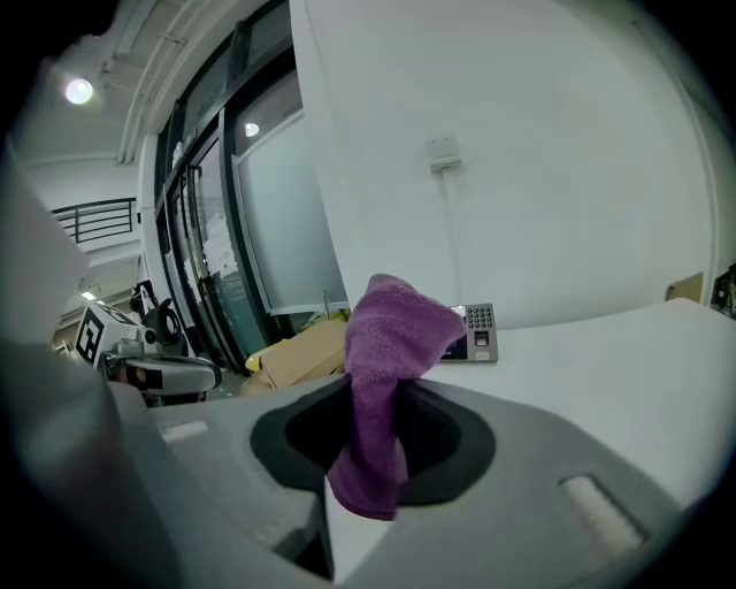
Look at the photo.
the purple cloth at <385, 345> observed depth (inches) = 3.7
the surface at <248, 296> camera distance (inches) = 45.6
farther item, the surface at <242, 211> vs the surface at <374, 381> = surface at <242, 211>
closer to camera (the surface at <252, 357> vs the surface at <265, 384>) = surface at <265, 384>
